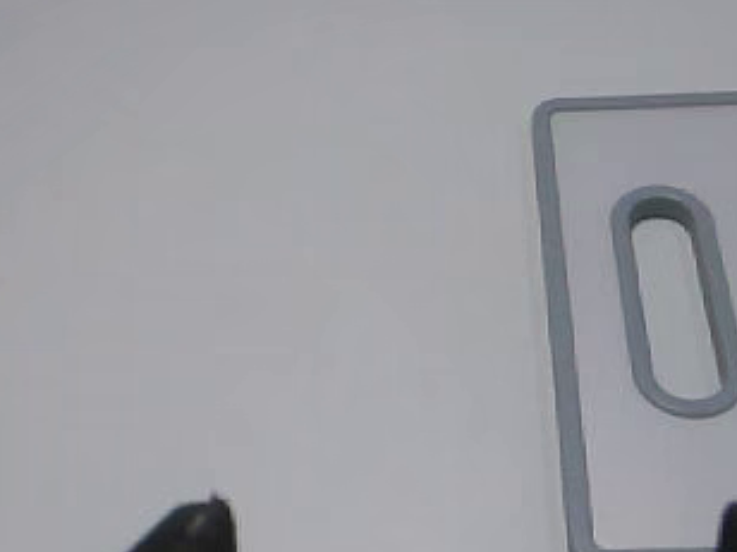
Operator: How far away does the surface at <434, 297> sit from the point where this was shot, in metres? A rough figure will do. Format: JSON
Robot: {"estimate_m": 0.45}
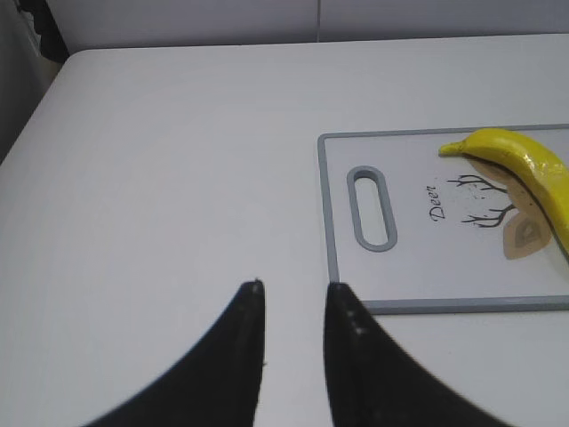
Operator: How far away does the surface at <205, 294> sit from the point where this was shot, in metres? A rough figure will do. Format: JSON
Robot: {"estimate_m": 0.39}
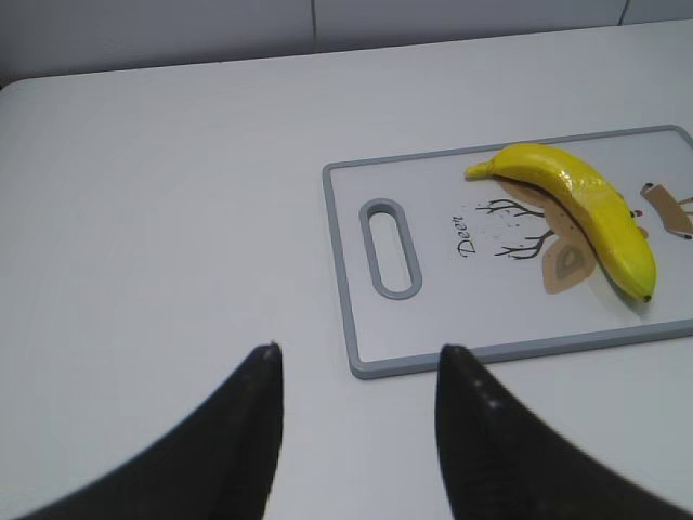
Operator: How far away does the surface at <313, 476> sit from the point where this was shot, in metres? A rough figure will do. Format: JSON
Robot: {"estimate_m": 0.33}
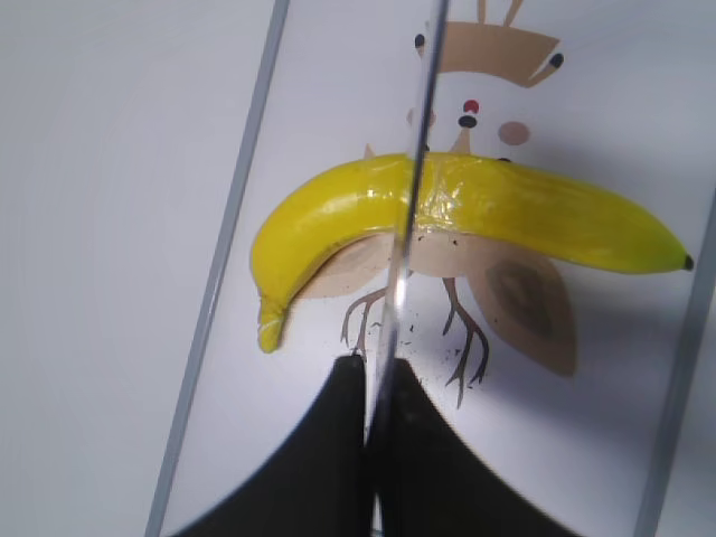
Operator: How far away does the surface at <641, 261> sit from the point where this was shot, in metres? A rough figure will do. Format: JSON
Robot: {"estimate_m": 0.21}
